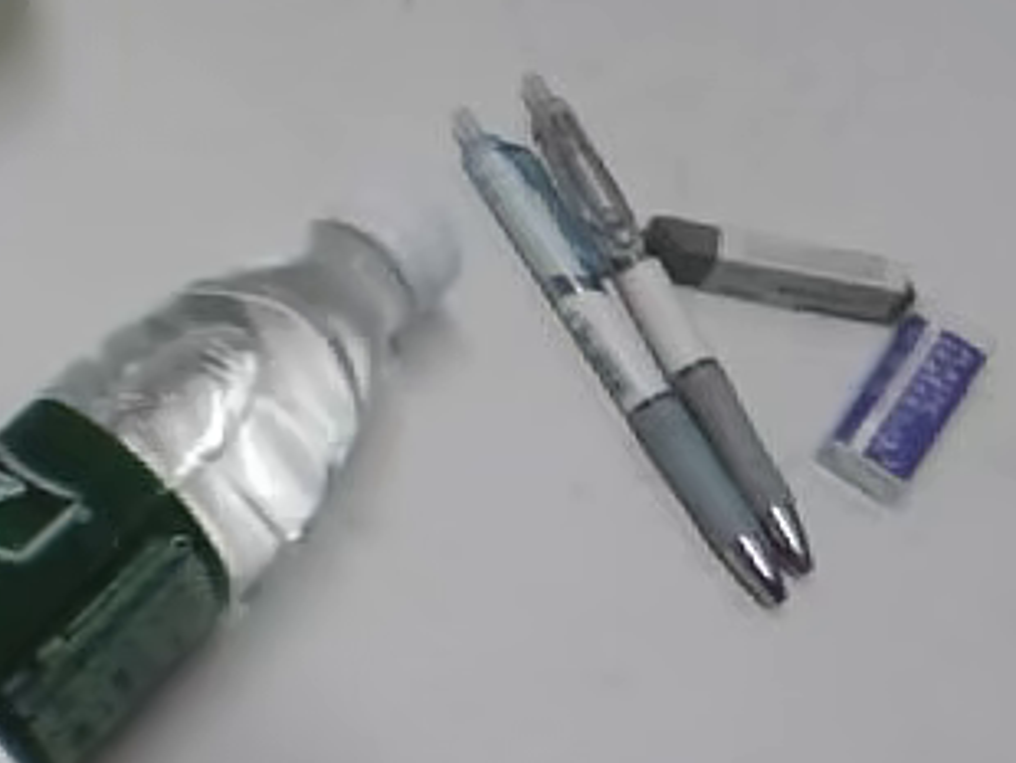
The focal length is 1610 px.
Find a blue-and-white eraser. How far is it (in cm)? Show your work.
Position in the image: (925, 368)
Edges: (865, 381), (943, 430)
Apparent span = sqrt((943 - 865)**2 + (430 - 381)**2) = 92 px
Actual span ~ 2.1 cm
Distance = focal length * actual span / apparent span = 1610 * 2.1 / 92 = 36.8 cm
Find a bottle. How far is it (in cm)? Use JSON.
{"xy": [24, 610], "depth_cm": 28.5}
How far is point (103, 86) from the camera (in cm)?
42.5
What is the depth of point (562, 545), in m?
0.372
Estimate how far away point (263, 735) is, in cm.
34.8
